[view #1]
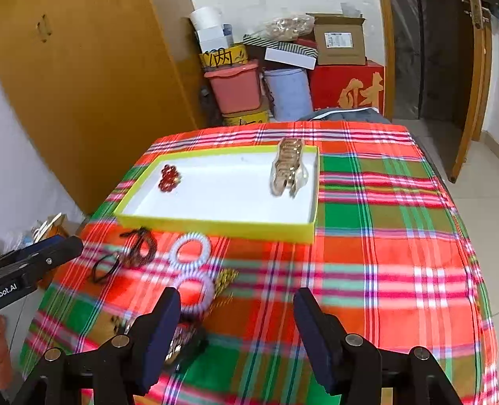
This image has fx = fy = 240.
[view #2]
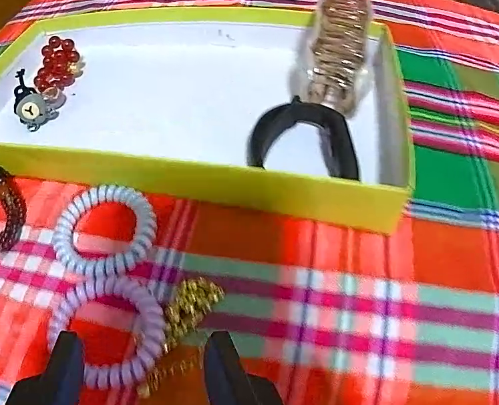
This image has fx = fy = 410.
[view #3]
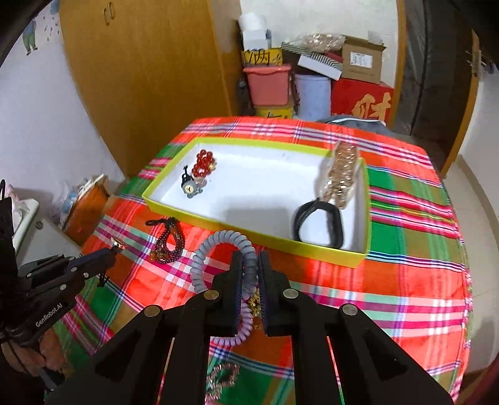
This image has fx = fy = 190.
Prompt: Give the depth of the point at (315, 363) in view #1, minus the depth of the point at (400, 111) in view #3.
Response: -39.7 inches

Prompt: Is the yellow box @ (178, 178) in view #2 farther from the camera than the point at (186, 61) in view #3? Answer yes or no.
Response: no

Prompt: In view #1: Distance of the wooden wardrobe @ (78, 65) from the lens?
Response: about 24.1 inches

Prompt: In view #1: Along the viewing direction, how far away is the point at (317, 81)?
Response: about 38.4 inches

